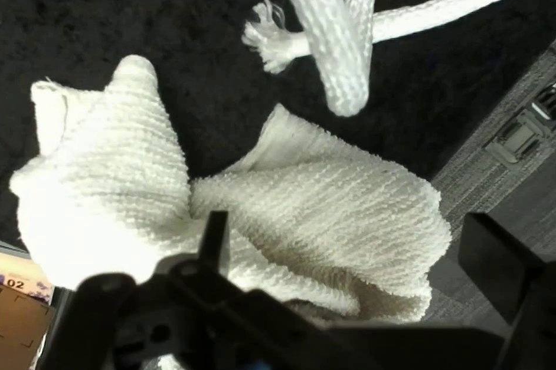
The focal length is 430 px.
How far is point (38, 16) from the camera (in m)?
0.203
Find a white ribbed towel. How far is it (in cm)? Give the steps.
Position in the image: (340, 233)
Edge pixels: (27, 163), (439, 212)
Span in the image = √((439 − 27)² + (212 − 163)²) = 415 px
Physical span ≈ 19.3 cm
Depth = focal length × physical span ÷ span in the image = 430 × 19.3 ÷ 415 = 20.0 cm
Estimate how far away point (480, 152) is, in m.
1.279
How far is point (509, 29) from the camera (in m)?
0.218
